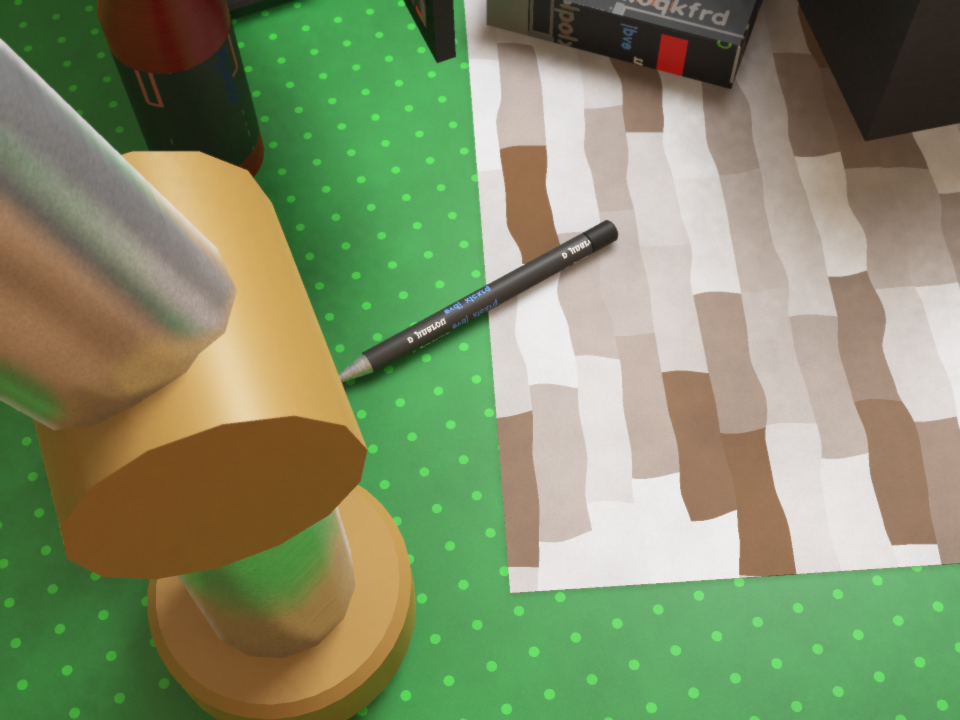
Looking at this photo, what's the depth of the pen at (481, 301), in centimeters?
53.3

Looking at this photo, what's the depth of the surface at (502, 17), in centimeters?
61.4

Looking at this photo, what's the depth of the surface at (808, 715), in centimeters?
45.5

Looking at this photo, what's the depth of the surface at (948, 543), in centimeters?
48.6

Looking at this photo, what's the depth of the surface at (242, 232), in centimeters?
29.9

Looking at this photo, what's the depth of the surface at (381, 668), in centimeters?
43.9

Is the surface at (236, 479) in excess of 10 cm from the lens? (yes/no)
yes

